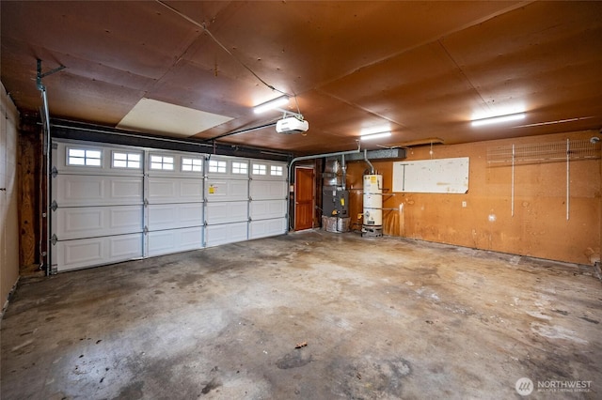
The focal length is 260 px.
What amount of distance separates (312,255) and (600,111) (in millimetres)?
4753

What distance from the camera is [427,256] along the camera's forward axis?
5.11m

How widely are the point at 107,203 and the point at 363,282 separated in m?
4.50

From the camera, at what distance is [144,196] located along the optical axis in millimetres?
4887

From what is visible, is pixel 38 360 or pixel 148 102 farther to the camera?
pixel 148 102

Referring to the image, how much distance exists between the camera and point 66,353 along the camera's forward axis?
2111 millimetres

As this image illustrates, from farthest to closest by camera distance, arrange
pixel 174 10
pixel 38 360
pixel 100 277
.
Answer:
1. pixel 100 277
2. pixel 38 360
3. pixel 174 10

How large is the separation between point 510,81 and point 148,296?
467 centimetres

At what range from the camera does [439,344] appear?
228 cm

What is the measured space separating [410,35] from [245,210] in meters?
5.52

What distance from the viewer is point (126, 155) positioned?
4648mm

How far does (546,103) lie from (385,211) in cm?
446

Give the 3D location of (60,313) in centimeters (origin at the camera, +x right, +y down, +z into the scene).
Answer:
(-260, 123, 277)

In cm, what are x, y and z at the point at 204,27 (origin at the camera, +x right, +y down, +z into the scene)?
(-64, -115, 171)

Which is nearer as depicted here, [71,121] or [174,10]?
[174,10]

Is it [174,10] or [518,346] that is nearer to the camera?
[174,10]

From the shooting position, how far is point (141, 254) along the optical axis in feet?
16.0

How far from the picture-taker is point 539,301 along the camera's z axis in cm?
312

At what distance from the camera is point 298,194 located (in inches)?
318

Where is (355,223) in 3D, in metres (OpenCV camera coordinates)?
(1.70, 0.73, 8.05)

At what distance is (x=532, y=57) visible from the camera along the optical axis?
6.69ft

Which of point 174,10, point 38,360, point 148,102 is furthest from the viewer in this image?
point 148,102

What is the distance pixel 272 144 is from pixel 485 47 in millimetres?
4711
